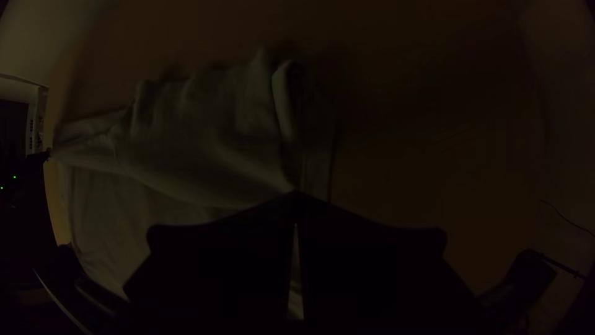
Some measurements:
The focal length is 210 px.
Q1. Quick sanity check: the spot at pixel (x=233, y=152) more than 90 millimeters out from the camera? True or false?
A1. true

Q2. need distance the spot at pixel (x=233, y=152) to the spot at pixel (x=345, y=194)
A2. 100 millimeters

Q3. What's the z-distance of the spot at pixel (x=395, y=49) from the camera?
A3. The depth is 169 millimeters.

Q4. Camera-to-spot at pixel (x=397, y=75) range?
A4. Roughly 169 millimeters.

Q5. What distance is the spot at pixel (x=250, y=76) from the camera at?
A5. I'd say 181 millimeters.

